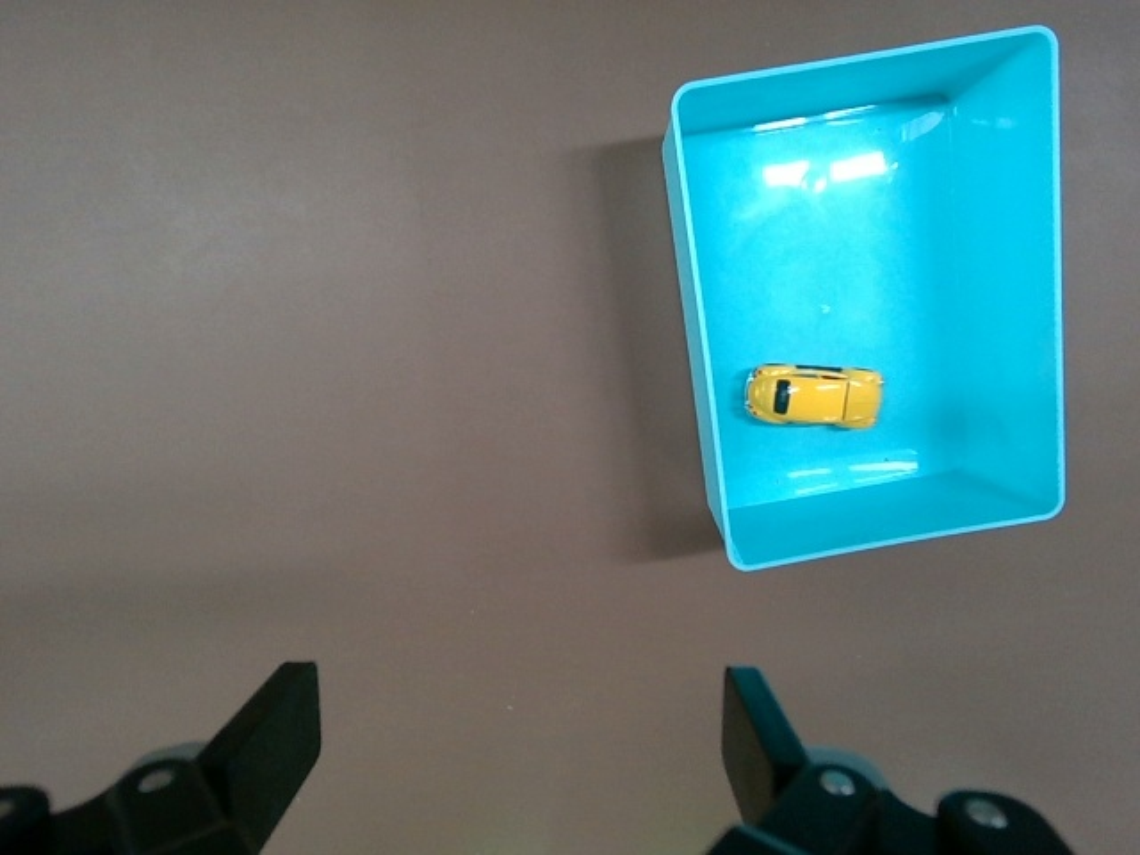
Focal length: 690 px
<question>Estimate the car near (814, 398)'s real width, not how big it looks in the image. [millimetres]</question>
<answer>around 45 millimetres</answer>
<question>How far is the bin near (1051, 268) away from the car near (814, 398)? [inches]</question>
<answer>around 7 inches</answer>
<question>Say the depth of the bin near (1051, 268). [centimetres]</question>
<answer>around 46 centimetres</answer>
